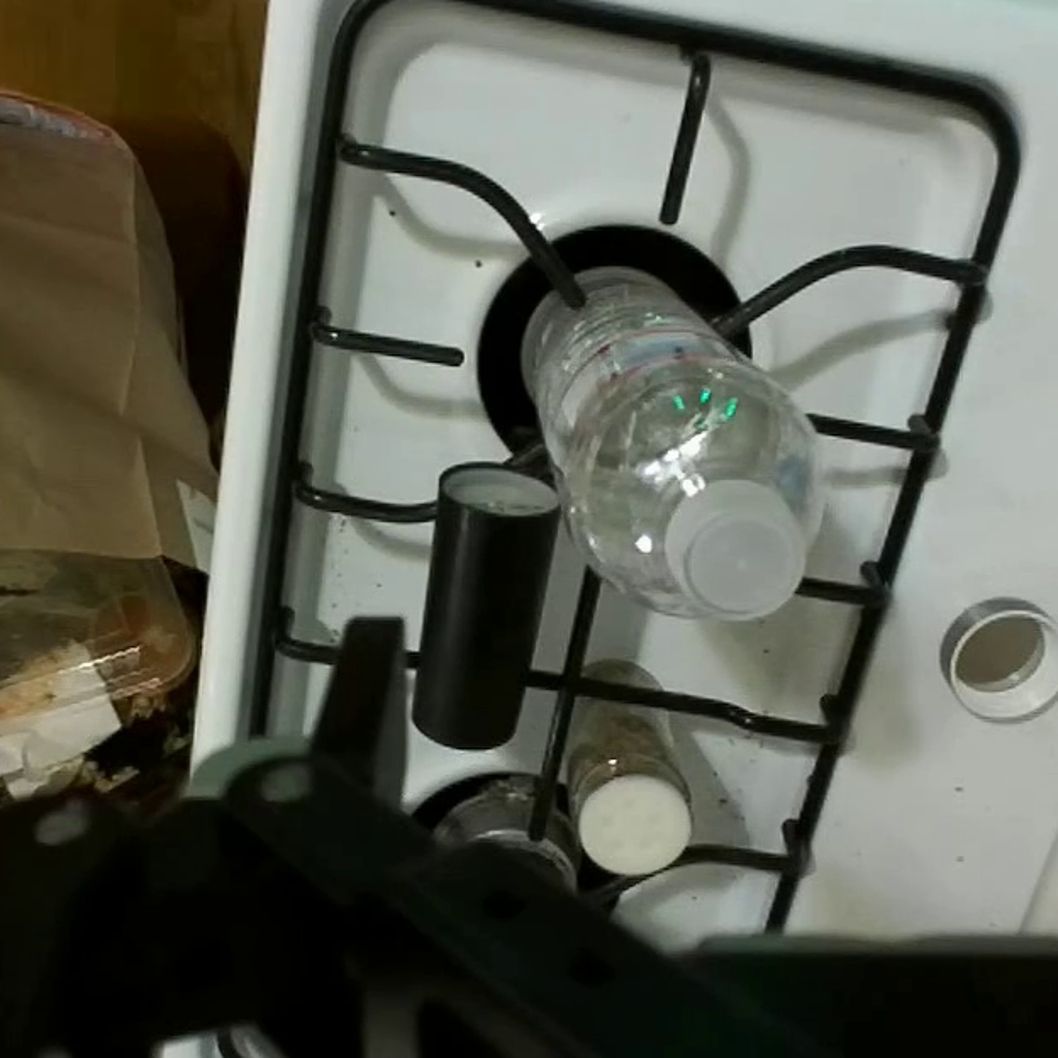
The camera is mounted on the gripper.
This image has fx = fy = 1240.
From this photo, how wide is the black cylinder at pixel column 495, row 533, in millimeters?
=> About 38mm, judging by the image.
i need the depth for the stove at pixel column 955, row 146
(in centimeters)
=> The stove at pixel column 955, row 146 sits about 41.6cm away.
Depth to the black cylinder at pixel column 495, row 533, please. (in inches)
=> 15.5in or so.
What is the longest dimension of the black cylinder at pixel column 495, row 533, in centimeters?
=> Around 9.9cm long.
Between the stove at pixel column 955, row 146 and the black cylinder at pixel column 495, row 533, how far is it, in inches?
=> Around 7.9in, point to point.
